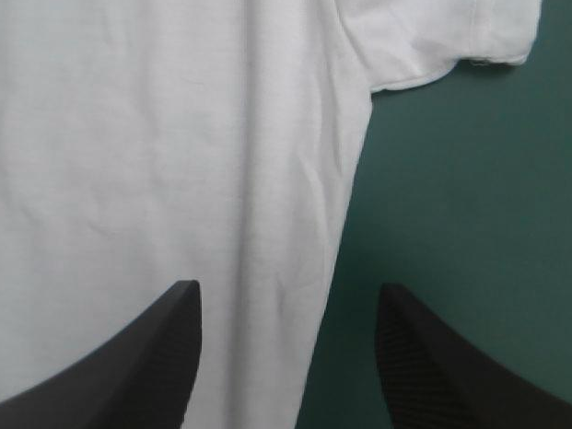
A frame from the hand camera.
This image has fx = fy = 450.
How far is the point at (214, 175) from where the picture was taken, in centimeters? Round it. 19 centimeters
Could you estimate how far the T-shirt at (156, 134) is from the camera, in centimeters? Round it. 19 centimeters
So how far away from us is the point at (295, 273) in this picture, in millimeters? 184 millimeters
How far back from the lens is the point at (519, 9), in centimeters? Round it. 18 centimeters
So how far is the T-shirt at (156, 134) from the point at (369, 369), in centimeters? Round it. 13 centimeters
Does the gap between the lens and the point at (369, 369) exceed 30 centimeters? no
